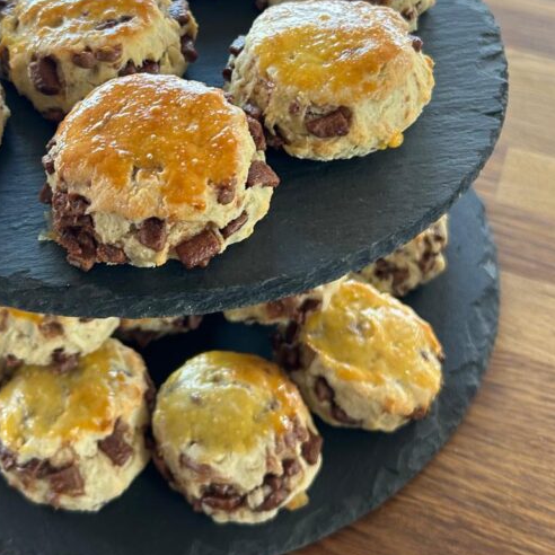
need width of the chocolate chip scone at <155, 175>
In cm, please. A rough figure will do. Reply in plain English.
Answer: Looks like 7 centimeters.
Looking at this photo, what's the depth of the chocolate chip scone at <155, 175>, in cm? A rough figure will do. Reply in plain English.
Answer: It's roughly 38 centimeters from the lens.
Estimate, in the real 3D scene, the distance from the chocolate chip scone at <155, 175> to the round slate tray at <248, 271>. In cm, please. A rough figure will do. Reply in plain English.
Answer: Close to 4 centimeters.
